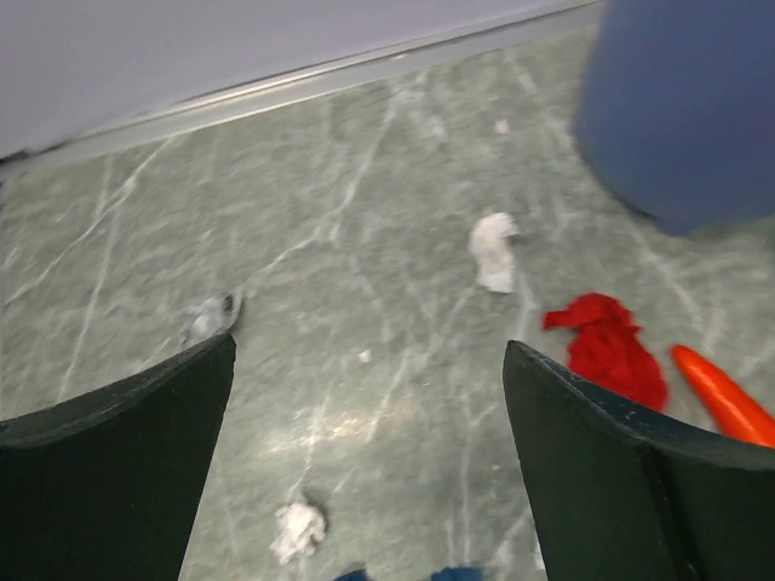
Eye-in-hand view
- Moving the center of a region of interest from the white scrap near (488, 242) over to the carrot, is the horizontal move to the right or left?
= right
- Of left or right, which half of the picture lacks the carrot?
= left
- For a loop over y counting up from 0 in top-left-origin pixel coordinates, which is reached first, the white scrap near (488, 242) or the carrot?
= the white scrap
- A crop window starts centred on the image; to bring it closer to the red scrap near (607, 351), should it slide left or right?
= right
